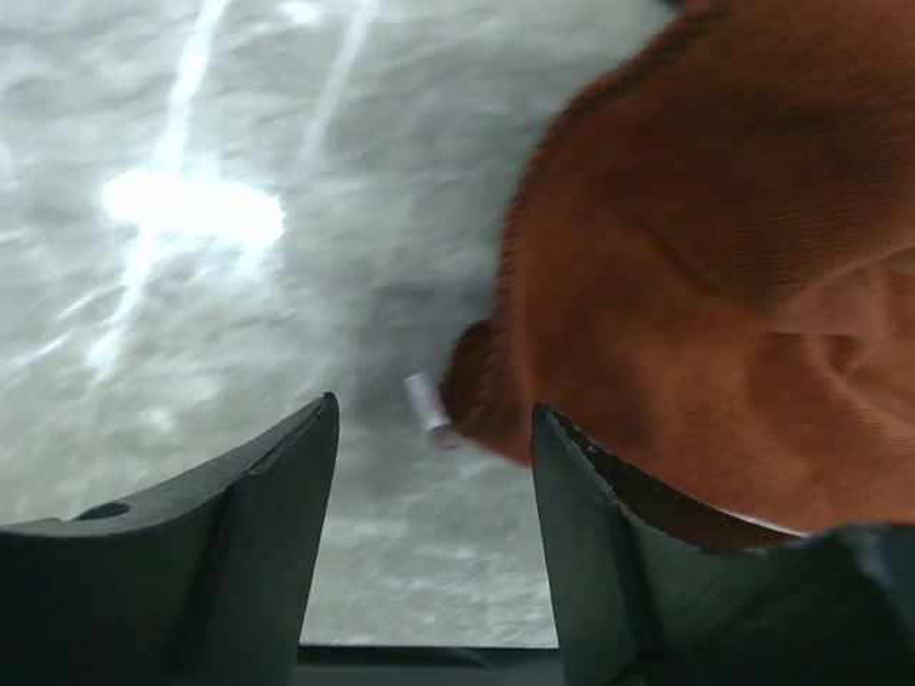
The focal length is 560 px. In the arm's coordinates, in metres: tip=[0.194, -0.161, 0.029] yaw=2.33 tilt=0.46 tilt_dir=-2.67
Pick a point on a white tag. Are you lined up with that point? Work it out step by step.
White tag: at (425, 406)
Going straight down, the gripper lands at: (426, 374)
Error right in the picture ~ -0.001 m
Error up in the picture ~ -0.010 m
Picture right, in the arm's axes = (cos(yaw), sin(yaw)) = (cos(2.33), sin(2.33)) = (-0.688, 0.725)
Picture up, in the arm's axes = (-sin(yaw), cos(yaw)) = (-0.725, -0.688)
Move = error right * picture right + error up * picture up = -0.001 * (-0.688, 0.725) + (-0.010) * (-0.725, -0.688) = (0.008, 0.006) m
New position = tip + move = (0.194, -0.161) + (0.008, 0.006) = (0.202, -0.155) m
Distance to move = sqrt(0.008**2 + 0.006**2) = 0.010 m
Lined up (within 0.02 m)? 0.010 < 0.02, so yes
